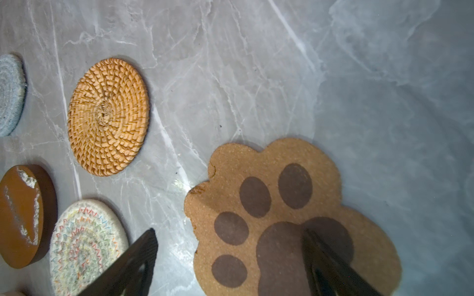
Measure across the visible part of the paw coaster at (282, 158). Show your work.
Actual size ≈ 11.6 cm
Edge pixels: (187, 216), (365, 216)
Size in the image = 365 − 187 = 178 px
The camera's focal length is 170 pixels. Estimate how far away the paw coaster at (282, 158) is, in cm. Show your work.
Distance = focal length × actual size ÷ size in the image = 170 × 11.6 ÷ 178 = 11.1 cm
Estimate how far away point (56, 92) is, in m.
0.199
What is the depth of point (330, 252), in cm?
7.3
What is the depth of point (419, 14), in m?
0.092
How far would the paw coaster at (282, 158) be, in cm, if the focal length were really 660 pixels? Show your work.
Distance = focal length × actual size ÷ size in the image = 660 × 11.6 ÷ 178 = 43.0 cm
